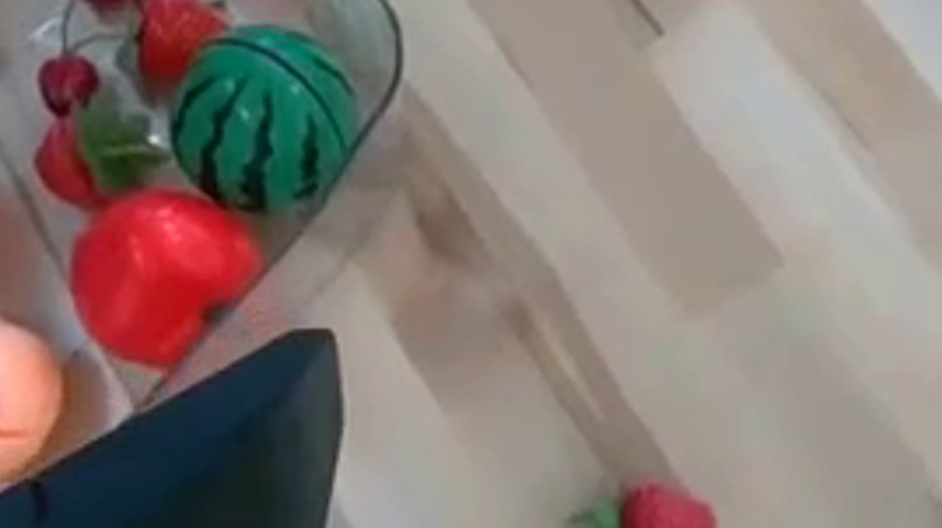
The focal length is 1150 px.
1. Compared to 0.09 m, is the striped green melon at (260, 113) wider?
no
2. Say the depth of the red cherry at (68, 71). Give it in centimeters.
40.7 cm from the camera.
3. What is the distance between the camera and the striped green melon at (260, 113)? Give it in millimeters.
359 mm or so.
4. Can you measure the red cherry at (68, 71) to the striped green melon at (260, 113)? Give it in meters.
0.099 m
